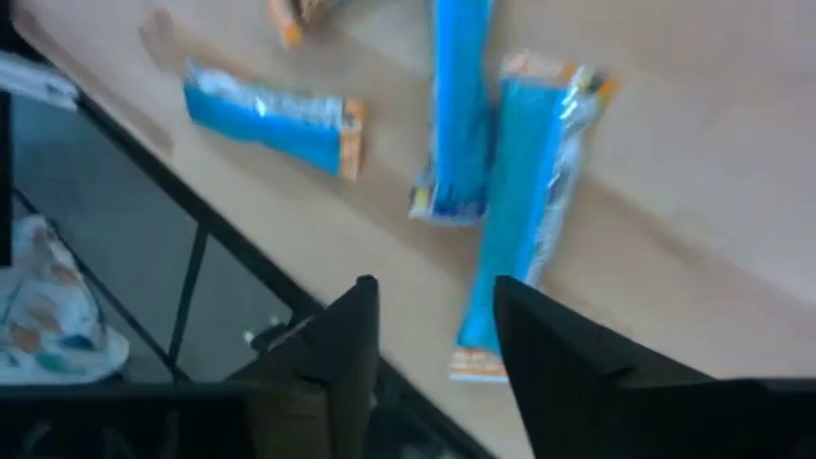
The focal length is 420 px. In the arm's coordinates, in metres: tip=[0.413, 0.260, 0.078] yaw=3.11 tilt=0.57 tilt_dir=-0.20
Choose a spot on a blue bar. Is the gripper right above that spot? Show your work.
Blue bar: pixel (523, 217)
Where the gripper would land: (515, 241)
Error right in the picture ≈ 0.002 m
Error up in the picture ≈ 0.010 m
Picture right, in the arm's axes = (cos(yaw), sin(yaw)) = (cos(3.11), sin(3.11)) = (-1.000, 0.032)
Picture up, in the arm's axes = (-sin(yaw), cos(yaw)) = (-0.032, -1.000)
Move = error right · picture right + error up · picture up = 0.002 · (-1.000, 0.032) + 0.010 · (-0.032, -1.000) = (-0.002, -0.010) m
New position = tip + move = (0.413, 0.260) + (-0.002, -0.010) = (0.411, 0.250) m
Distance to move = √((-0.002)² + (-0.010)²) = 0.010 m
Lined up (within 0.02 m)? 0.010 < 0.02, so yes
